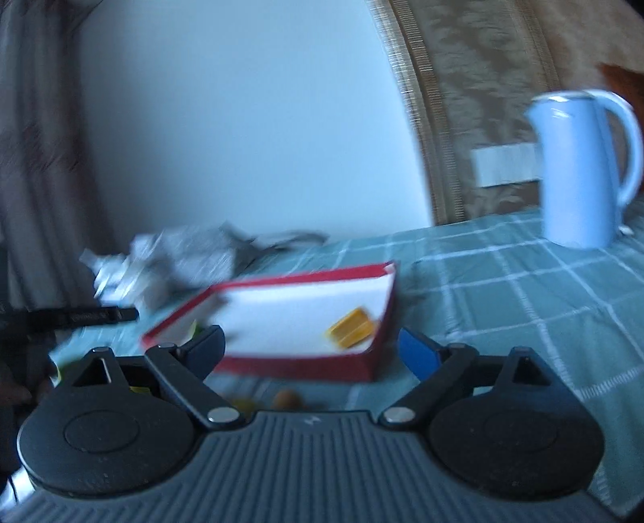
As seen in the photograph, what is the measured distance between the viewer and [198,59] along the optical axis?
2.494 ft

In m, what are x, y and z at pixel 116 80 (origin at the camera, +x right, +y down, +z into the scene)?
(-0.792, -0.714, 0.864)

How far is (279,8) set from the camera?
63.8cm

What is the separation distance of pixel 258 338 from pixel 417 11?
0.766 m

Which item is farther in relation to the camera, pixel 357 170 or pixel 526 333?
pixel 357 170

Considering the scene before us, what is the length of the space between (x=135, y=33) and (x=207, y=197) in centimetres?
78.9

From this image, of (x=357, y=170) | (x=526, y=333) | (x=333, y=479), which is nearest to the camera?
(x=333, y=479)

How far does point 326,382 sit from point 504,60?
75.9 cm

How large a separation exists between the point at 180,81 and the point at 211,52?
147mm

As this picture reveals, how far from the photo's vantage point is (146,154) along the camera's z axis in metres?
0.932

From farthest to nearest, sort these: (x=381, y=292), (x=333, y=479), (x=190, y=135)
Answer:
(x=190, y=135)
(x=381, y=292)
(x=333, y=479)

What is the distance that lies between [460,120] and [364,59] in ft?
0.970

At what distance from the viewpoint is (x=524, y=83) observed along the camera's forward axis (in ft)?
1.593

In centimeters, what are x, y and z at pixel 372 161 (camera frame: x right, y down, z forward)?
(15.7, -24.8, 73.8)

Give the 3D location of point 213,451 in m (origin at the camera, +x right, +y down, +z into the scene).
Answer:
(-0.018, 0.036, 0.045)

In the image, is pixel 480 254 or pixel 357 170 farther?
pixel 357 170

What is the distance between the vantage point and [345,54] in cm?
65.3

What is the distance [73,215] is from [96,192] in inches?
7.59

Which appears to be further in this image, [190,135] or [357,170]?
[190,135]

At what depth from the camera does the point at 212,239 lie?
23.78 inches

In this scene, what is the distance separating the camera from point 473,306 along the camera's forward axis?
29.6cm

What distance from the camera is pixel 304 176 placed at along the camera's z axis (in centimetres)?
80.5

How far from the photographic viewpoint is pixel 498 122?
0.543 meters
